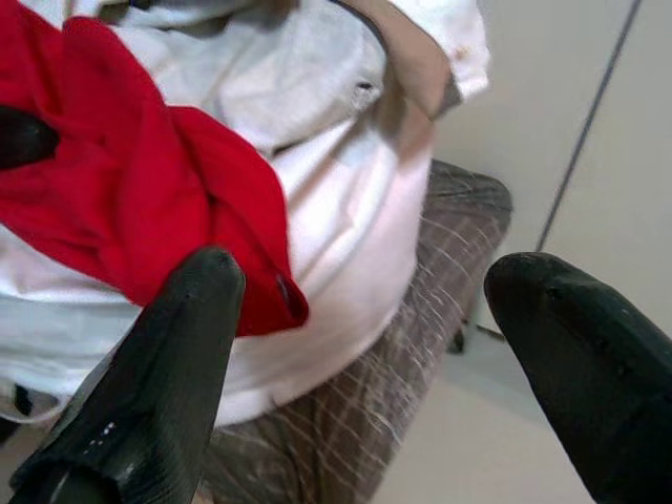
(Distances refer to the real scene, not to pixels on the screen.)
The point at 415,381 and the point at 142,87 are 28 cm apart.
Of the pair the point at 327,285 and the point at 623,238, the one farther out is the point at 623,238.
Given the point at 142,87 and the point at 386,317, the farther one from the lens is the point at 386,317.
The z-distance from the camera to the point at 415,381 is 33 cm.
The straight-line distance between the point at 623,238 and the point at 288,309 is 45 cm.
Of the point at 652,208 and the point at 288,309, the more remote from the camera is the point at 652,208.
